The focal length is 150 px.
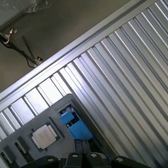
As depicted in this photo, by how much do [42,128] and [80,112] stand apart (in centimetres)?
9.0

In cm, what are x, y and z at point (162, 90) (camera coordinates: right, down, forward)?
(17.9, 1.4, 35.7)

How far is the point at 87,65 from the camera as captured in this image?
0.348 metres

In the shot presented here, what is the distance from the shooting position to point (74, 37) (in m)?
1.198

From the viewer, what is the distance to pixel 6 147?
0.297 m

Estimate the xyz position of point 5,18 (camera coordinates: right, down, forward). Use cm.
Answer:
(-58.3, -49.1, 104.4)

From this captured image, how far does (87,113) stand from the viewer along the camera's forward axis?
1.107ft

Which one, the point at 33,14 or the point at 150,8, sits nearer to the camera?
the point at 150,8

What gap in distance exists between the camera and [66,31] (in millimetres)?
1193

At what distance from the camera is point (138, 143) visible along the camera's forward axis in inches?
13.54

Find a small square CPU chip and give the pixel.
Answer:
(45, 136)

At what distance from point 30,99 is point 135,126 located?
0.808ft

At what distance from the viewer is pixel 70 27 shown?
1200mm

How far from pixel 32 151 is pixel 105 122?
17.4cm

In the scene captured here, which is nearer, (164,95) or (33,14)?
(164,95)

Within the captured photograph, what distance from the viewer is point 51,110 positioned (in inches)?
12.80

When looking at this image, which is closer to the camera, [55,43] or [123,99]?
[123,99]

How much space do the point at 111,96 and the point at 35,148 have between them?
0.675ft
